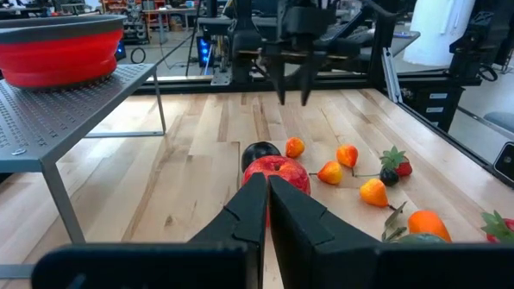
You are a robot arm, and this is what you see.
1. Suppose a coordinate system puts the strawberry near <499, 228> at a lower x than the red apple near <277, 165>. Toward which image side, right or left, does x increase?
left
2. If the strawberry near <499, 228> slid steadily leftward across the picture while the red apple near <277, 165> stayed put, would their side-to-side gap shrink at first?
yes
